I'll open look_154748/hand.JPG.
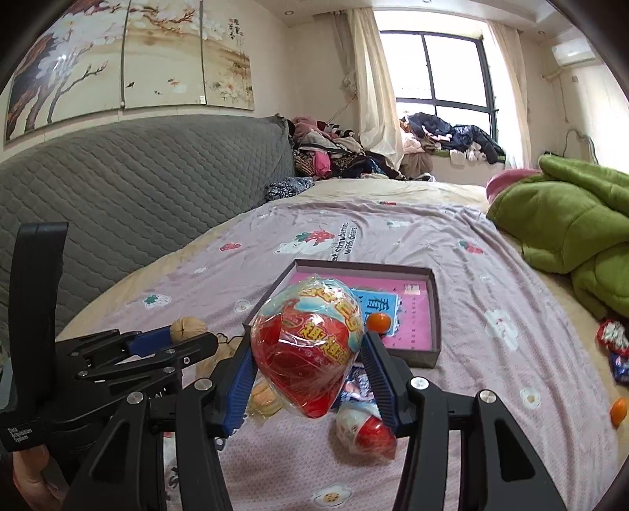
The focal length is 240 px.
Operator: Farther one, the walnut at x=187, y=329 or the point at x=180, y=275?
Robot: point at x=180, y=275
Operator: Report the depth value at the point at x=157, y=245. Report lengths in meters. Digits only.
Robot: 0.76
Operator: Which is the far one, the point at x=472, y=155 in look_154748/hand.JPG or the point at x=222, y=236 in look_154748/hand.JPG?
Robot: point at x=472, y=155 in look_154748/hand.JPG
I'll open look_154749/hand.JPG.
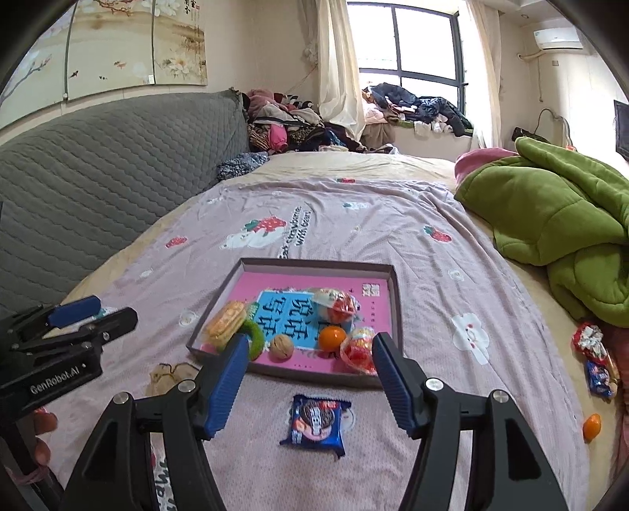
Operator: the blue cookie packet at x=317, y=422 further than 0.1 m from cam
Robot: Yes.
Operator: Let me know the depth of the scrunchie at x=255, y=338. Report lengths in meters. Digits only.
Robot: 0.32
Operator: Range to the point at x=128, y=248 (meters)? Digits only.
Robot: 0.64
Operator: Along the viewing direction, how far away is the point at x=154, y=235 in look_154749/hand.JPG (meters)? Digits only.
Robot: 0.68
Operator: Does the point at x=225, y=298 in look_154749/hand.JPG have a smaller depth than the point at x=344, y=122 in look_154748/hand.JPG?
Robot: Yes.
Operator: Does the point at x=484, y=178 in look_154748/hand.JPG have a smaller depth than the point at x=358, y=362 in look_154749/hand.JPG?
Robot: No.
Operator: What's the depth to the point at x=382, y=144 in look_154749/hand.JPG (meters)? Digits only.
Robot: 2.40
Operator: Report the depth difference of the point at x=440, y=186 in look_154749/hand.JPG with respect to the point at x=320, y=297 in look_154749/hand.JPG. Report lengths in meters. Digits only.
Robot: 0.52
